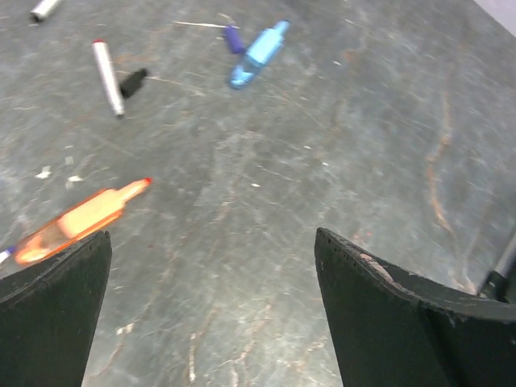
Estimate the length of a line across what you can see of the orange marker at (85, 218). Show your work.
Real size ≈ 11.8 cm
Edges: (16, 261), (150, 179)
Apparent size = sqrt((150 - 16)^2 + (261 - 179)^2) = 157 px
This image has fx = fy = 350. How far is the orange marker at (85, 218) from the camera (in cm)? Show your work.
Distance from the camera = focal length * real size / apparent size = 350 * 11.8 / 157 = 26.3 cm
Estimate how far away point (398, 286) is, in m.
0.085
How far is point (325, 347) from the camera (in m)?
0.290
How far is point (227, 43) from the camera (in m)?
0.374
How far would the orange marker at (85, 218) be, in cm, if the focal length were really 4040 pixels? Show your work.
Distance from the camera = focal length * real size / apparent size = 4040 * 11.8 / 157 = 303.6 cm
